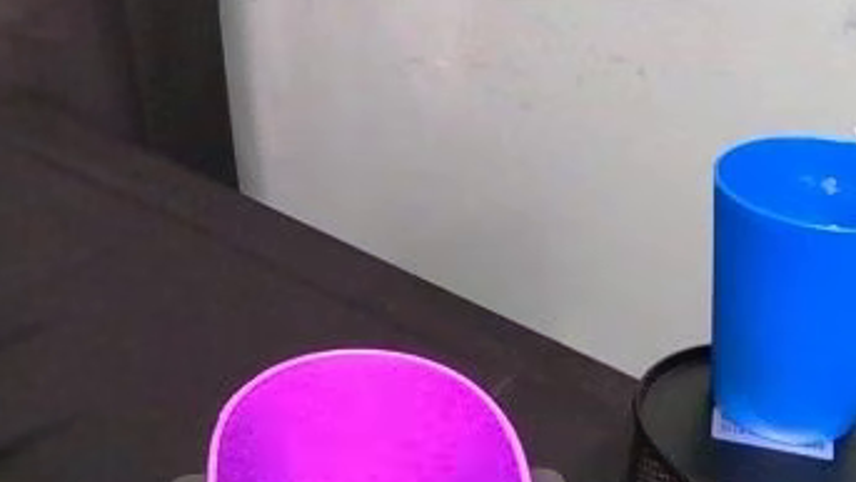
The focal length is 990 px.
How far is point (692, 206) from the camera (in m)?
0.737
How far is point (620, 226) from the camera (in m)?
0.796
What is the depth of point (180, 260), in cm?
61.8
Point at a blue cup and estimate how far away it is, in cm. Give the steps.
Pixel: (782, 330)
Opposite edges: (828, 438), (832, 141)
Span in pixels = √((832 − 828)² + (438 − 141)²) = 297 px
True span ≈ 9.3 cm
Distance from the camera = focal length × true span ÷ span in pixels = 990 × 9.3 ÷ 297 = 31.0 cm
